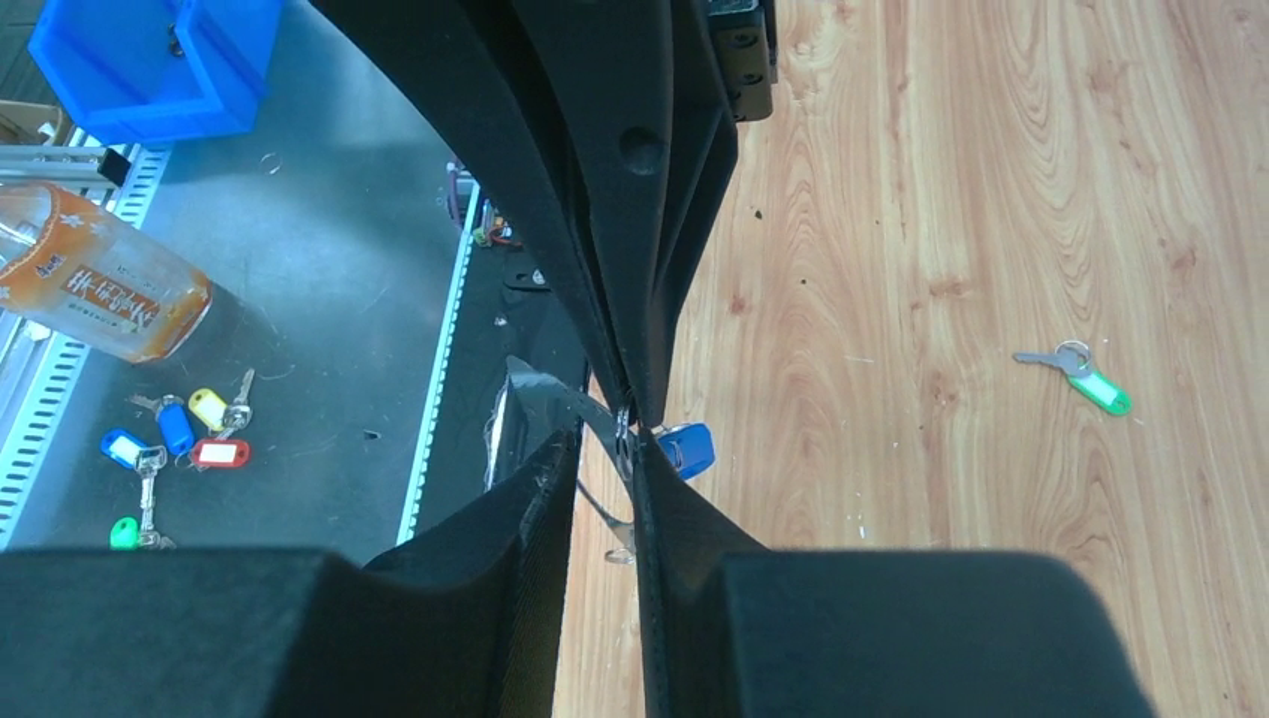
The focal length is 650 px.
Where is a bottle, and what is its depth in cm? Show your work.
Pixel: (95, 280)
Edges: (67, 334), (117, 217)
Span in pixels = sqrt((117 - 67)**2 + (334 - 217)**2) = 127 px
Real span ~ 9.8 cm
Distance = focal length * real span / span in pixels = 650 * 9.8 / 127 = 50.2 cm
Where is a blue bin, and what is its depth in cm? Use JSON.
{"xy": [147, 90], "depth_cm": 67.2}
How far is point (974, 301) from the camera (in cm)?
51.1
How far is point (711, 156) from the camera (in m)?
0.160
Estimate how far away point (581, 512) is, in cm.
48.7
